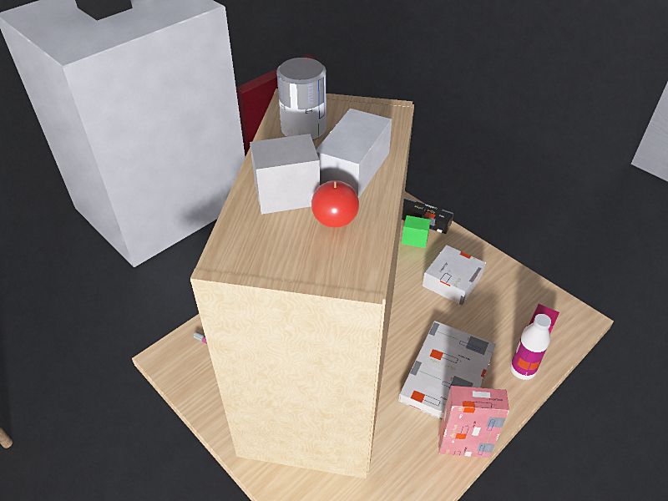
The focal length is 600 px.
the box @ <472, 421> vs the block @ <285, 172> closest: the block
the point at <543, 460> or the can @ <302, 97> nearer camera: the can @ <302, 97>
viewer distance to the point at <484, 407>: 0.99 m
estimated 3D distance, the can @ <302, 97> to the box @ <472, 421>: 0.61 m
